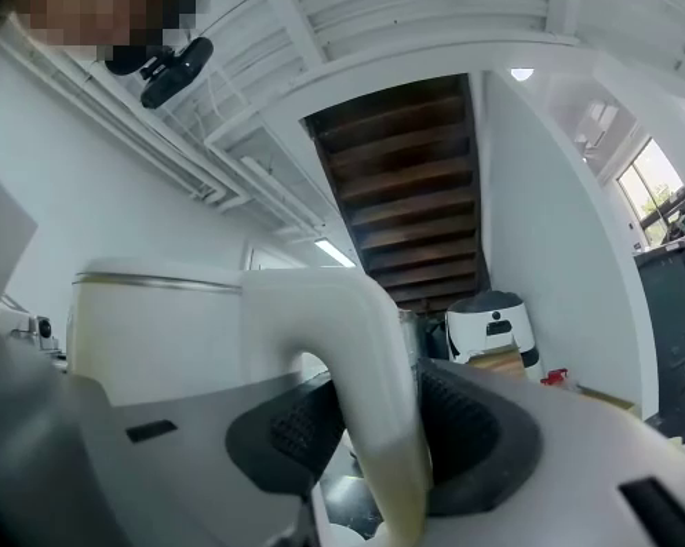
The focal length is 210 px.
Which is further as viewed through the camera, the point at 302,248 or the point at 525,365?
the point at 302,248

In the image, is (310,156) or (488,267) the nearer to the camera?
(310,156)

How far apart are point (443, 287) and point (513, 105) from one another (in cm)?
195.9

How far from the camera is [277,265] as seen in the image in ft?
10.142

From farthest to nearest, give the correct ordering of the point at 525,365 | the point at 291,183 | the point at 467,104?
the point at 291,183
the point at 467,104
the point at 525,365

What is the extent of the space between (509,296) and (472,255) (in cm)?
99.1

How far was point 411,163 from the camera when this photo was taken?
159.2 centimetres

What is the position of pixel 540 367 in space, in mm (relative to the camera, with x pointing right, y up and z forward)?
(1238, -631, 907)

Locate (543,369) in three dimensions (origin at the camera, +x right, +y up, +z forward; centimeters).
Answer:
(130.0, -67.4, 92.6)

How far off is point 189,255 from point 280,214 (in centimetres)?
119.1

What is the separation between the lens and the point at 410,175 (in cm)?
160.0

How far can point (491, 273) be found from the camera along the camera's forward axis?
1935 millimetres

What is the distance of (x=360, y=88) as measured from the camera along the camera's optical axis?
3.644ft

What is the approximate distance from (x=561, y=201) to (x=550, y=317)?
70.0 cm

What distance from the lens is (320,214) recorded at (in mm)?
2938

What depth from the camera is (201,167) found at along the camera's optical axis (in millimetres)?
1671

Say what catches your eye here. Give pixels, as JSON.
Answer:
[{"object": "kettle handle", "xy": [350, 346]}]

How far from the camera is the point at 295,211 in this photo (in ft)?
8.442
